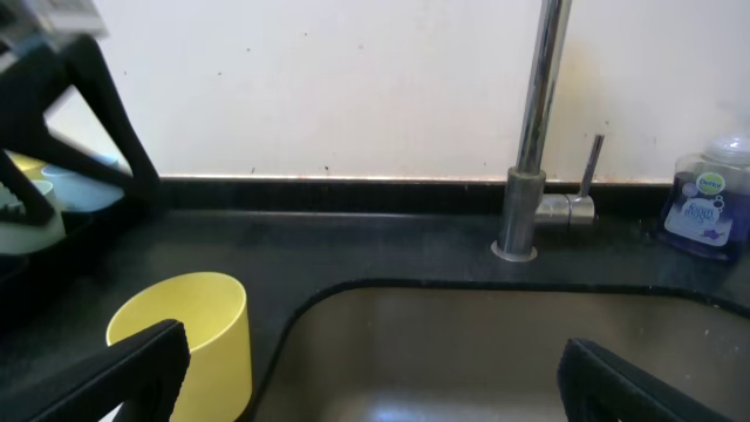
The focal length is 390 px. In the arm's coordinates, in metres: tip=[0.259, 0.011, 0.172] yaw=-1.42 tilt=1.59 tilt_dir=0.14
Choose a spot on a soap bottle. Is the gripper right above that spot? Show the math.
Soap bottle: at (709, 194)
Going straight down, the gripper lands: below the image
Gap right in the image ≈ 0.332 m
Gap up in the image ≈ 0.285 m
Image right, in the arm's axes = (cos(yaw), sin(yaw)) = (cos(-1.42), sin(-1.42)) = (0.150, -0.989)
Image up, in the arm's axes = (-sin(yaw), cos(yaw)) = (0.989, 0.150)
Move = gap right × image right + gap up × image up = 0.332 × (0.150, -0.989) + 0.285 × (0.989, 0.150) = (0.332, -0.286) m
Goal = tip + move = (0.259, 0.011) + (0.332, -0.286) = (0.591, -0.275) m
Length of the move = √(0.332² + (-0.286)²) = 0.438 m
Lined up (within 0.02 m)? 0.438 ≥ 0.02, so no
